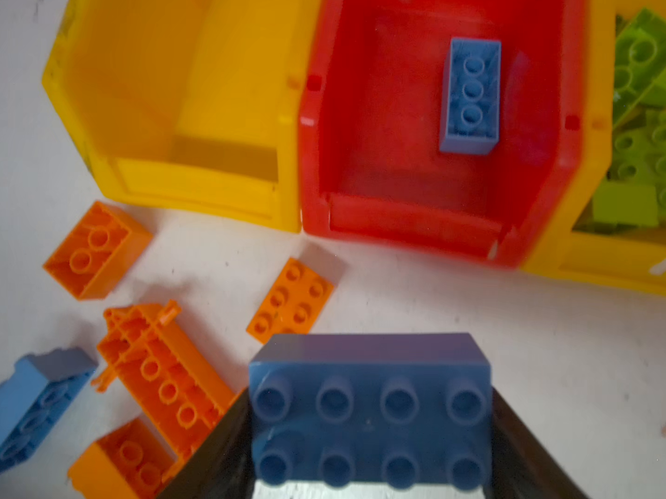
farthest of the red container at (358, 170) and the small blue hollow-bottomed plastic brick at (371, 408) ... The red container.
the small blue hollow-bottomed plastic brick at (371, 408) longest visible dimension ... 53 mm.
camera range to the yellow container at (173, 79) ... 217 mm.
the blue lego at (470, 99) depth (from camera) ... 191 mm.
